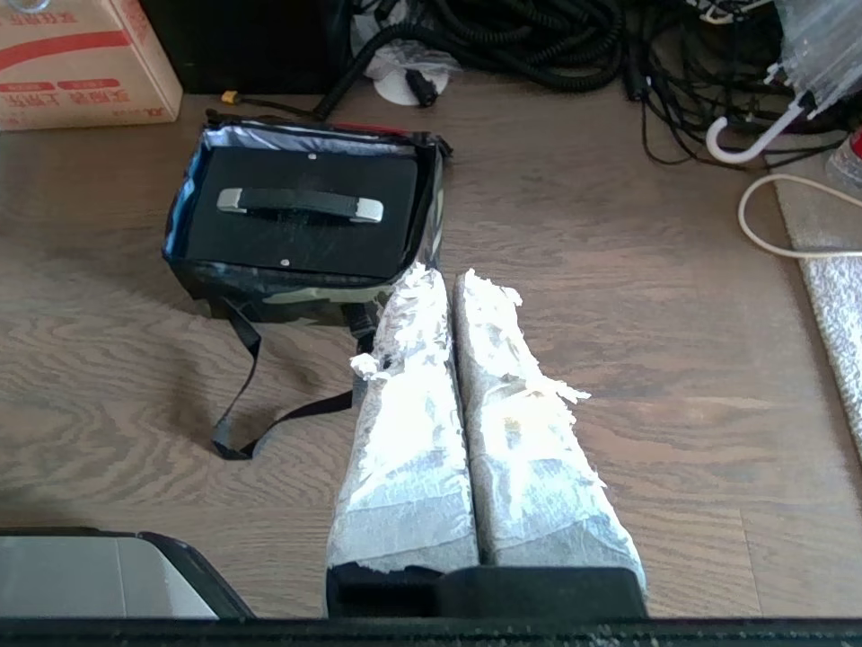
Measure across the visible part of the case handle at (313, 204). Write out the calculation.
Real span ≈ 20.0 cm
Edges: (218, 197), (382, 210)
Span in the image = √((382 - 218)² + (210 - 197)²) = 165 px
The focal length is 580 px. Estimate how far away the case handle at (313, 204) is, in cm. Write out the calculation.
Distance from the camera = focal length × real span / span in the image = 580 × 20.0 / 165 = 70.3 cm
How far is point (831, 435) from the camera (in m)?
0.68
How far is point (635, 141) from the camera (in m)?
0.87
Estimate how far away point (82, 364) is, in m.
0.79
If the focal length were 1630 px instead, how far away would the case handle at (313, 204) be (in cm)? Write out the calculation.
Distance from the camera = focal length × real span / span in the image = 1630 × 20.0 / 165 = 197.6 cm
